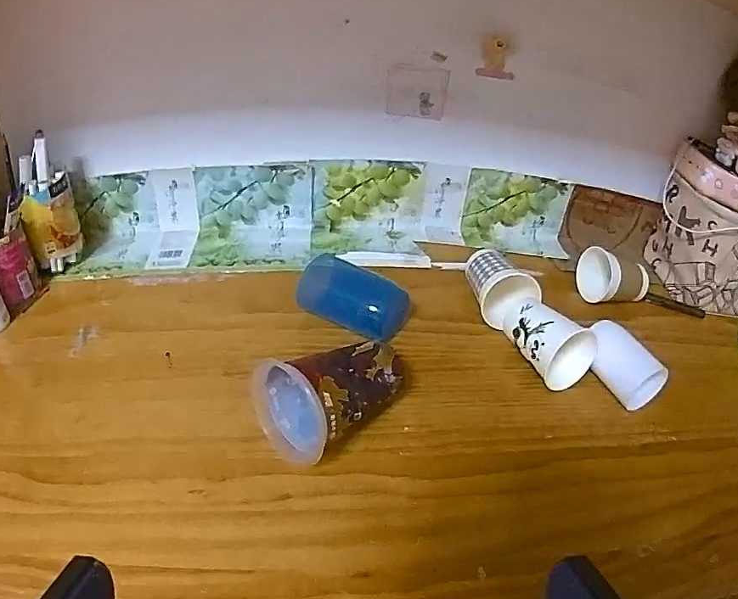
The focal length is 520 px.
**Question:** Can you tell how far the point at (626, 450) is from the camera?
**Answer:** Maybe 45.2 cm.

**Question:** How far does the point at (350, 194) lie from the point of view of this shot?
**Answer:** I'd estimate 70.1 cm.

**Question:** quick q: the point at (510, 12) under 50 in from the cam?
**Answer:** Yes.

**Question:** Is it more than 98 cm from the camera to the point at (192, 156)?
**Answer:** No.

